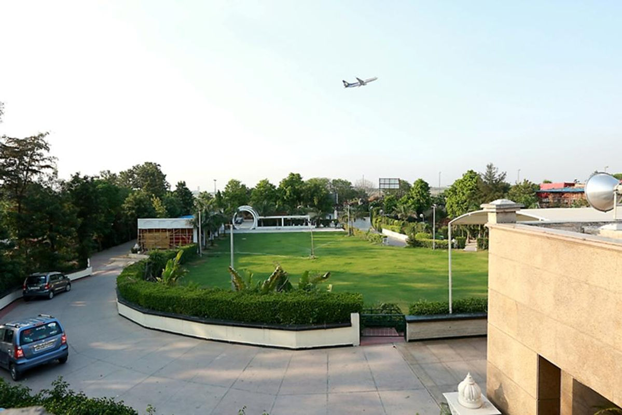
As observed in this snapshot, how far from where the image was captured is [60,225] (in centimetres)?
2297

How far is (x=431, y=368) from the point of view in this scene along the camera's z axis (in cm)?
956

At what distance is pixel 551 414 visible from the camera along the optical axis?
19.5 feet

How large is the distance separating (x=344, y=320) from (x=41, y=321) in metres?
8.65

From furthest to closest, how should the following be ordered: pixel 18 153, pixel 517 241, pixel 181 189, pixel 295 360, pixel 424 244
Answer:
pixel 181 189
pixel 424 244
pixel 18 153
pixel 295 360
pixel 517 241

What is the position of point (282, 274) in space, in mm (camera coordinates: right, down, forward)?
(-1003, 2387, 13289)

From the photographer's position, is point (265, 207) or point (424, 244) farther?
point (265, 207)

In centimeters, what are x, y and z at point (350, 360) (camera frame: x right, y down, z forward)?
(109, 420, 1016)

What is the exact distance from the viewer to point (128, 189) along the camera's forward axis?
178ft

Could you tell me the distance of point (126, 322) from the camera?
14.5 m

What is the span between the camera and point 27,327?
10.0 meters

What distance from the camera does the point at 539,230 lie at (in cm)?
581

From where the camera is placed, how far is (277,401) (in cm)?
820

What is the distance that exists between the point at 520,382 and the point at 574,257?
8.61 ft

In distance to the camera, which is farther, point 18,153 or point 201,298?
point 18,153

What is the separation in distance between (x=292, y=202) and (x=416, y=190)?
23.0m

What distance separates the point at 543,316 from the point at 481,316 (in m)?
6.41

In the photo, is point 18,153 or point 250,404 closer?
point 250,404

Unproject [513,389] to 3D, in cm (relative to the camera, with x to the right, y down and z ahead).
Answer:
(355, 319, 650)

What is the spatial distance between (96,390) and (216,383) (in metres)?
2.90

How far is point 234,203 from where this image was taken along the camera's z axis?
69.2 metres

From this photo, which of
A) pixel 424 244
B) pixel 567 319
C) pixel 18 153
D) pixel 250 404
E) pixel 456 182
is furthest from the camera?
pixel 456 182

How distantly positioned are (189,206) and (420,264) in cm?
5066
